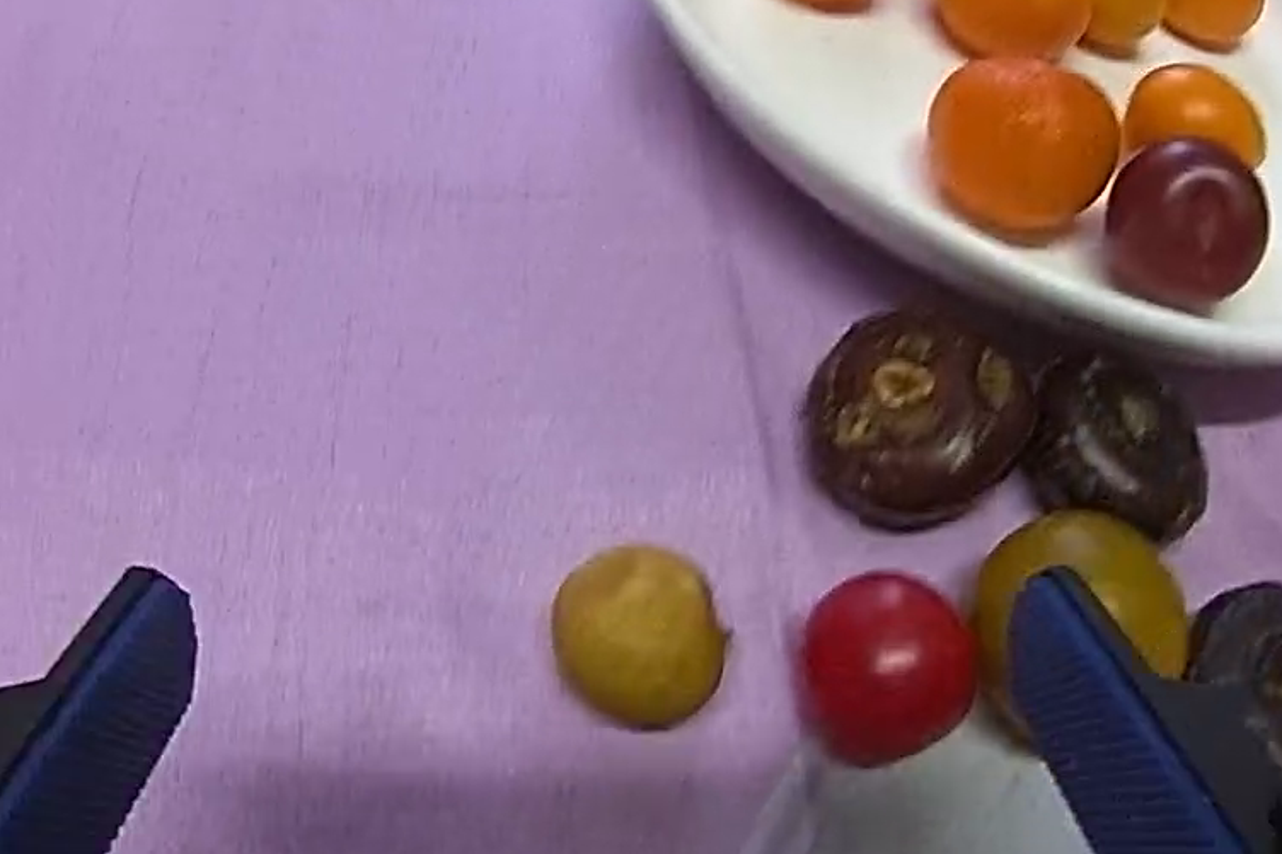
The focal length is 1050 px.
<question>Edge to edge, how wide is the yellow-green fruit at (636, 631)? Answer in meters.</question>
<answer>Approximately 0.025 m.</answer>
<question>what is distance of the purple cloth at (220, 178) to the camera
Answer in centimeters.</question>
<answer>Roughly 22.8 cm from the viewpoint.</answer>
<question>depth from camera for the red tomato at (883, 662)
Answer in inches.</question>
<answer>Looks like 5.8 in.</answer>
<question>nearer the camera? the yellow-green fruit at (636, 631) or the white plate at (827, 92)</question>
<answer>It looks like the yellow-green fruit is nearer.</answer>
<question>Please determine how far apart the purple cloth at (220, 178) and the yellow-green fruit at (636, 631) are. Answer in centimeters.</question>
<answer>Estimated: 14.3 cm.</answer>
